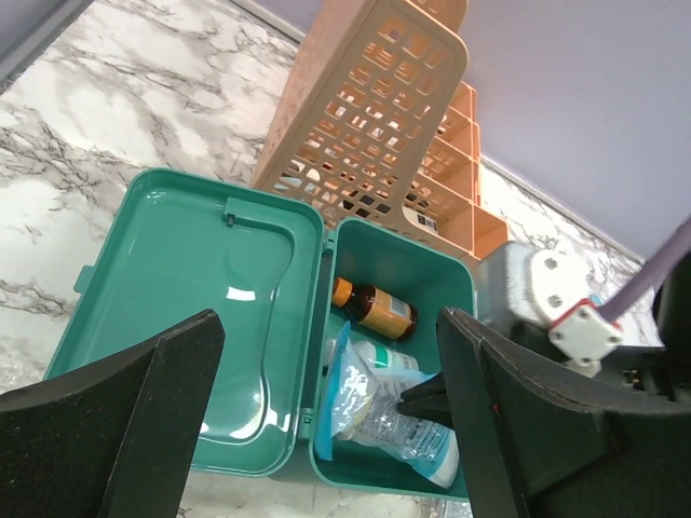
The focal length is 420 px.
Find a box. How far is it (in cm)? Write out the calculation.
Position in the image: (195, 243)
Edge pixels: (247, 475), (310, 207)
Apparent span = √((310 − 247)² + (475 − 207)²) = 275 px
Real span ≈ 21.1 cm
Depth = focal length × real span ÷ apparent span = 420 × 21.1 ÷ 275 = 32.2 cm
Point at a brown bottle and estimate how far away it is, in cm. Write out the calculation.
Position in the image: (375, 310)
Edge pixels: (364, 326), (382, 290)
Apparent span = √((382 − 364)² + (326 − 290)²) = 40 px
Real span ≈ 4.3 cm
Depth = focal length × real span ÷ apparent span = 420 × 4.3 ÷ 40 = 45.1 cm
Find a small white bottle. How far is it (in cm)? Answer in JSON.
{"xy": [378, 356], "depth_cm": 42.2}
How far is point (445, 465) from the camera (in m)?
0.335
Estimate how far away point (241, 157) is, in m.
0.495
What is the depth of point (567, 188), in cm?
82.5
